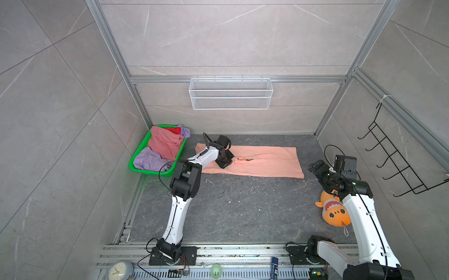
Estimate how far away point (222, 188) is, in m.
0.962
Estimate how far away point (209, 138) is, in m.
0.975
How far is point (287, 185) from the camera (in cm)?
97.7
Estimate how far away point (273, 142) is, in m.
1.182
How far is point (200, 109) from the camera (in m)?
0.960
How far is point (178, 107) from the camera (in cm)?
109.1
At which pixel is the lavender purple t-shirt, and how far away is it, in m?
(148, 159), 1.003 m
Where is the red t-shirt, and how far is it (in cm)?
(176, 130), 108.2 cm
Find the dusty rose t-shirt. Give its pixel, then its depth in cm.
(168, 142), 106.0 cm
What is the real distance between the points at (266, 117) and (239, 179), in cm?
46.9
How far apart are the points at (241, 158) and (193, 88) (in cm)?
49.6
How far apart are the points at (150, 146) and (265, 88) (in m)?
0.774
